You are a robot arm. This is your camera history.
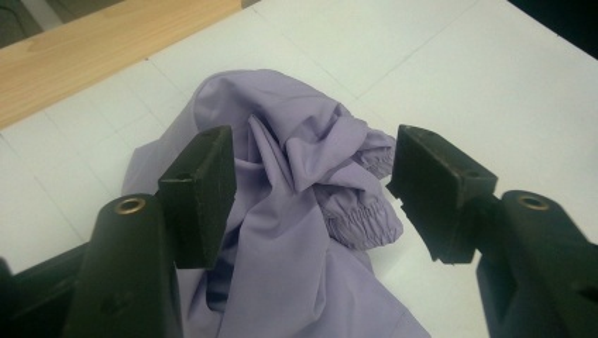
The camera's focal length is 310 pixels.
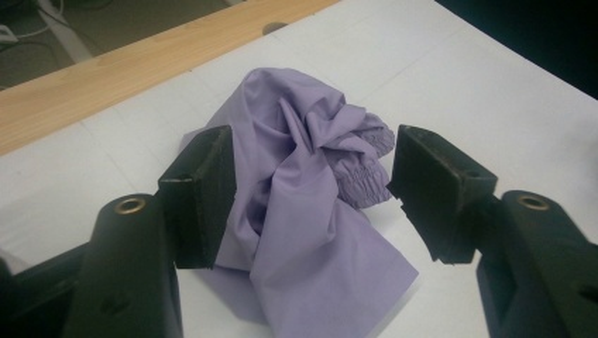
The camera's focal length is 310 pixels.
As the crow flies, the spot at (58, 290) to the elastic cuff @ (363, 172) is 197 mm.
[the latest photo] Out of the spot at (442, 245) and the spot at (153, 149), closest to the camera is the spot at (442, 245).
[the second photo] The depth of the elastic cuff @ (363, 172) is 231 mm.
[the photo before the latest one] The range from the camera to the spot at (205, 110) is 148 mm.
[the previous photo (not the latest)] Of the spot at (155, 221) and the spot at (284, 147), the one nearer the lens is the spot at (155, 221).
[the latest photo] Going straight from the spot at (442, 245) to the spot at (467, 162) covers 24 mm.
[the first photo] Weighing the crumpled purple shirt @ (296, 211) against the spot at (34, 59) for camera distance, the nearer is the crumpled purple shirt @ (296, 211).
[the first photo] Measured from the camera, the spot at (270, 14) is 315 mm away.
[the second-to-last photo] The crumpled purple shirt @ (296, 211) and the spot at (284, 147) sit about 35 mm from each other.
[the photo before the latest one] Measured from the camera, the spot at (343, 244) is 190 mm away.
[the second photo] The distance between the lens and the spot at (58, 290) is 62 mm.
